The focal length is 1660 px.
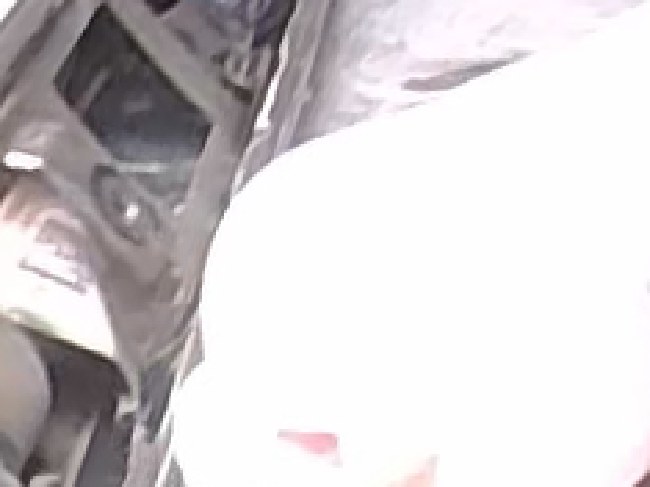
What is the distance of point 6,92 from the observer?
0.312 meters

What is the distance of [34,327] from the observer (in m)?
0.283

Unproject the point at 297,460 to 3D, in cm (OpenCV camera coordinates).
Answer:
(-0.4, 3.2, 24.0)

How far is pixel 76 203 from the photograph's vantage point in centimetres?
31.0

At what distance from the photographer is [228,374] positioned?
0.261m

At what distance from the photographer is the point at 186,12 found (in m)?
0.404

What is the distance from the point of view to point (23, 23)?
1.103ft

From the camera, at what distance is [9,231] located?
0.962 feet

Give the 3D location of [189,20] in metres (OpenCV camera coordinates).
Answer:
(-0.033, -0.054, 0.404)

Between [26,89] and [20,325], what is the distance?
0.060 meters

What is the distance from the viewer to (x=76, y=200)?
1.016 feet

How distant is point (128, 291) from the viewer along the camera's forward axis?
0.312 meters

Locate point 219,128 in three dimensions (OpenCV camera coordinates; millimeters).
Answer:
(-25, -27, 393)
